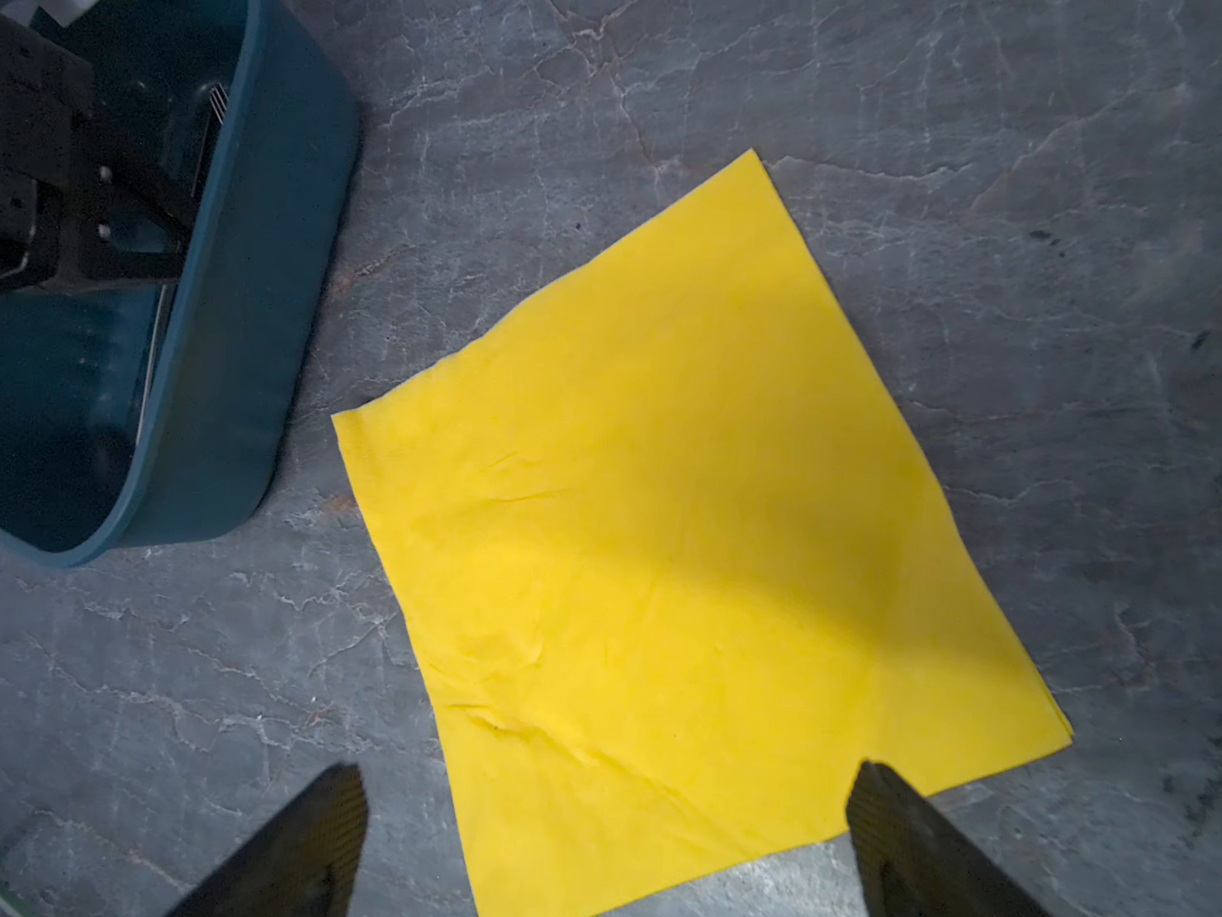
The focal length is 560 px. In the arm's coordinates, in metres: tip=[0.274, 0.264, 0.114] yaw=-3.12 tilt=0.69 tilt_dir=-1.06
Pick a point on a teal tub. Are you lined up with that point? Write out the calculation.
Teal tub: pixel (82, 466)
Where the gripper would land if lowered vertically: (705, 676)
Error right in the picture ≈ -0.323 m
Error up in the picture ≈ 0.083 m
Picture right, in the arm's axes = (cos(yaw), sin(yaw)) = (cos(-3.12), sin(-3.12)) = (-1.000, -0.022)
Picture up, in the arm's axes = (-sin(yaw), cos(yaw)) = (0.022, -1.000)
Move = error right × picture right + error up × picture up = -0.323 × (-1.000, -0.022) + 0.083 × (0.022, -1.000) = (0.325, -0.076) m
New position = tip + move = (0.274, 0.264) + (0.325, -0.076) = (0.599, 0.188) m
Length of the move = √(0.325² + (-0.076)²) = 0.334 m
Lined up (within 0.02 m)? 0.334 ≥ 0.02, so no
